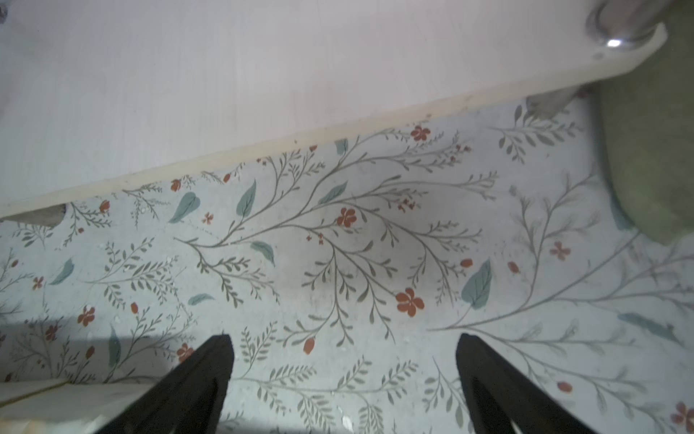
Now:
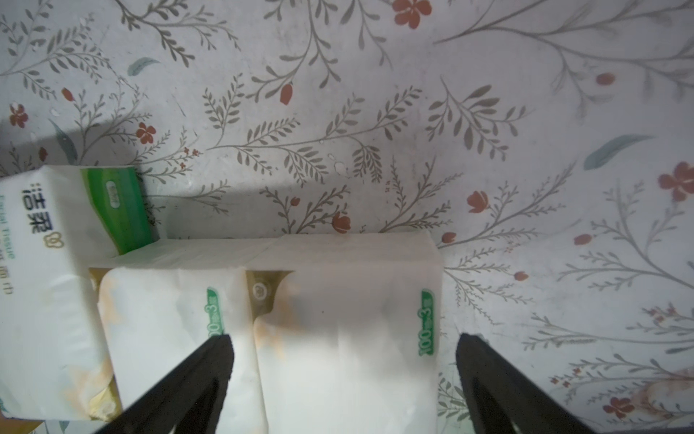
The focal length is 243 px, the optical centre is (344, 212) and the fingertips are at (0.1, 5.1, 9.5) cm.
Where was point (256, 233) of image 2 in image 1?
out of view
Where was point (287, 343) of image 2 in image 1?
out of view
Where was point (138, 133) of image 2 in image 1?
[179, 352]
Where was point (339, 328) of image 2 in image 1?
out of view
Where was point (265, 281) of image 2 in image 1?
out of view
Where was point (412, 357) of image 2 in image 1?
out of view
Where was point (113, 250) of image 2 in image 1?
out of view
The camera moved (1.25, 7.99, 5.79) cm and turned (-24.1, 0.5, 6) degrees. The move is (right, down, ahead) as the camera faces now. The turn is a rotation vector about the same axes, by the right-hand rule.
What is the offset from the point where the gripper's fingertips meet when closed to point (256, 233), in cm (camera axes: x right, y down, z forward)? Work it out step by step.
Same point in image 1: out of view, so can't triangulate
Depth by eye ≈ 16.7 cm
Right of the camera ≈ -6.0 cm
Down from the camera ≈ 1.3 cm
Offset = (right, down, depth) - fingertips = (-6.0, 1.3, 16.7) - (0.1, 5.1, 9.5) = (-6.1, -3.8, 7.2) cm
Would closing now pinch that exact spot? no
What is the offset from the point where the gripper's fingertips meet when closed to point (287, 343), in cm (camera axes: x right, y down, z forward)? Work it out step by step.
Same point in image 1: out of view, so can't triangulate
Depth by eye ≈ 11.5 cm
Right of the camera ≈ -2.7 cm
Down from the camera ≈ 5.8 cm
Offset = (right, down, depth) - fingertips = (-2.7, 5.8, 11.5) - (0.1, 5.1, 9.5) = (-2.8, 0.7, 2.0) cm
Would closing now pinch that exact spot? maybe
